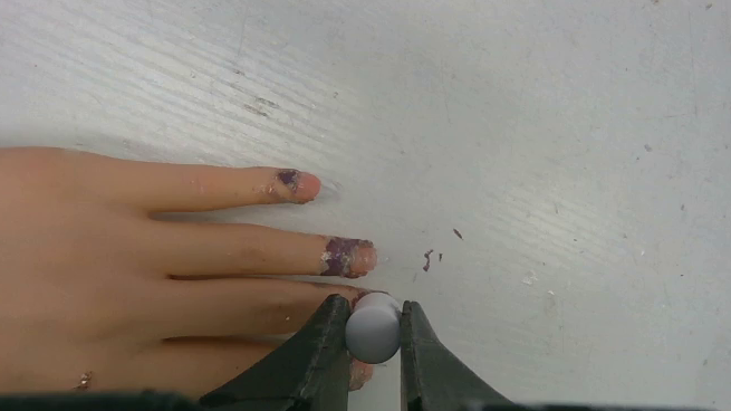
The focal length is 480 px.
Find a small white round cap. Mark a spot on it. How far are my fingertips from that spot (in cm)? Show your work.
Where the fingertips would meet: at (375, 309), depth ≈ 14.9 cm
Small white round cap: at (373, 321), depth ≈ 12.9 cm
Forward = object depth − fingertip depth = 12.9 − 14.9 = -2.0 cm
Right of the fingertips ≈ 0.0 cm
Down from the fingertips ≈ 0.1 cm
Straight-line distance = √(forward² + right² + down²) = √((-2.0)² + 0.0² + 0.1²) = 2.0 cm
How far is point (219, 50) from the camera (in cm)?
15.6
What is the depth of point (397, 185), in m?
0.182
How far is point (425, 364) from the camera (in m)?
0.091
